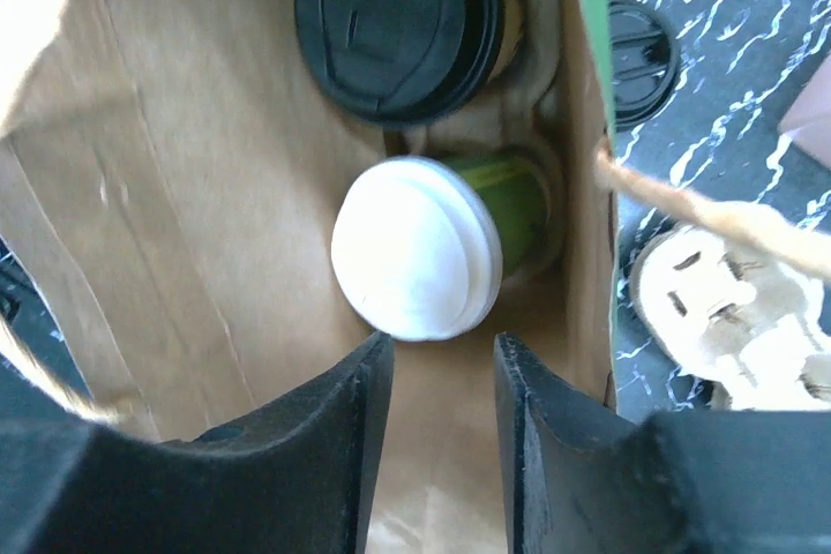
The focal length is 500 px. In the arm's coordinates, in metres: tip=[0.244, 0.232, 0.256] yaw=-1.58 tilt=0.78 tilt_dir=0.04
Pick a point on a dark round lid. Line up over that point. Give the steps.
Dark round lid: pixel (643, 43)
Spot straight below the gripper: (469, 273)
Error right in the image ≈ 0.123 m
Error up in the image ≈ 0.160 m
Image right, in the arm's axes = (cos(yaw), sin(yaw)) = (cos(-1.58), sin(-1.58)) = (-0.009, -1.000)
Image up, in the arm's axes = (-sin(yaw), cos(yaw)) = (1.000, -0.009)
Move = error right × image right + error up × image up = 0.123 × (-0.009, -1.000) + 0.160 × (1.000, -0.009) = (0.159, -0.124) m
Target = tip + move = (0.244, 0.232) + (0.159, -0.124) = (0.403, 0.108) m
Distance to move = √(0.159² + (-0.124)²) = 0.202 m
Lined up before moving (within 0.02 m)? 0.202 ≥ 0.02, so no
